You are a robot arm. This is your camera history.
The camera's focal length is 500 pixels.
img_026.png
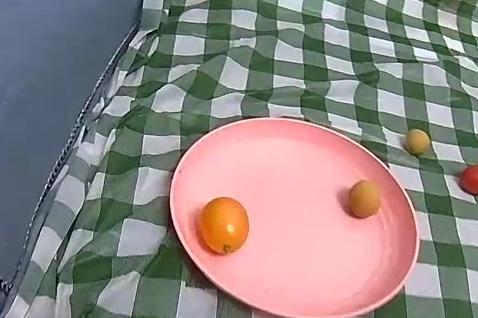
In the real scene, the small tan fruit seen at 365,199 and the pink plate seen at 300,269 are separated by 9 centimetres, point to point.
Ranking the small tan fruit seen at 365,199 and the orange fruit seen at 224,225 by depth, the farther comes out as the small tan fruit.
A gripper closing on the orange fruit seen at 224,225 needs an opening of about 4 centimetres.
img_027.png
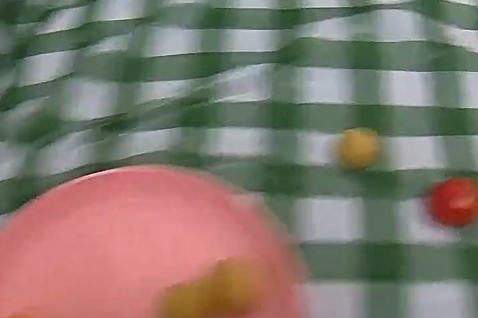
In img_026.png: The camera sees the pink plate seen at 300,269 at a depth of 38 centimetres.
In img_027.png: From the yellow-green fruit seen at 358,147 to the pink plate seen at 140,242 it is 15 centimetres.
